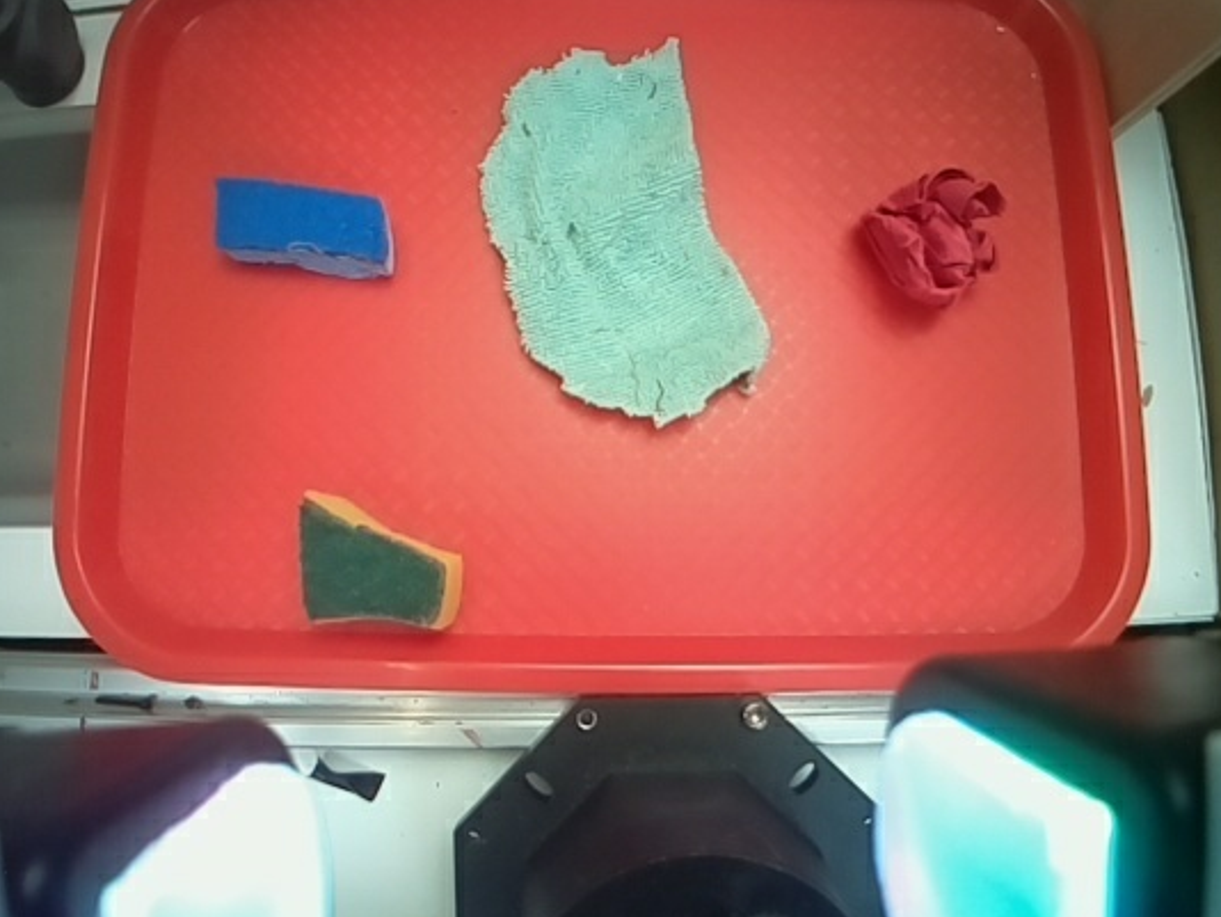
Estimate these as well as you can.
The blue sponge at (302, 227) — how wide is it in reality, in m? Somewhere near 0.031 metres.
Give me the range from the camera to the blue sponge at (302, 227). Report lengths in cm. Depth: 27.2 centimetres.
